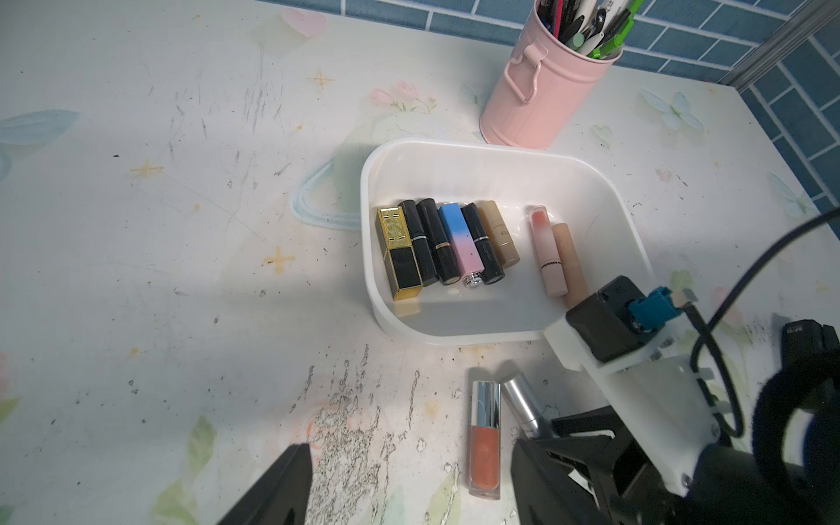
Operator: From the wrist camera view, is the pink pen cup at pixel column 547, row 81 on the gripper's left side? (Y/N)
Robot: N
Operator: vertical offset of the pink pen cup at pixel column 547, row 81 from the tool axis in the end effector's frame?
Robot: up: 12.1 centimetres
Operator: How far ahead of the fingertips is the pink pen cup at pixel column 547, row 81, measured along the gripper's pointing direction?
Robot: approx. 26.7 centimetres
